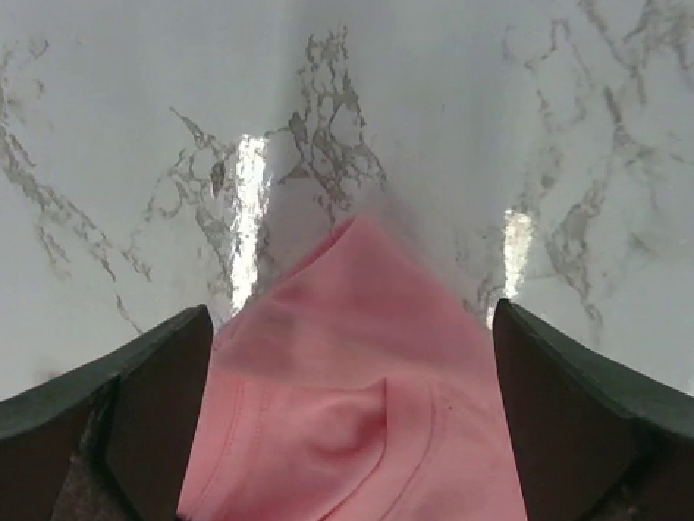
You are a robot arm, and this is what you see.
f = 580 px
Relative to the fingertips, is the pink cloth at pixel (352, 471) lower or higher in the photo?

Lower.

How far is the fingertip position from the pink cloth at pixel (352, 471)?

66 mm.

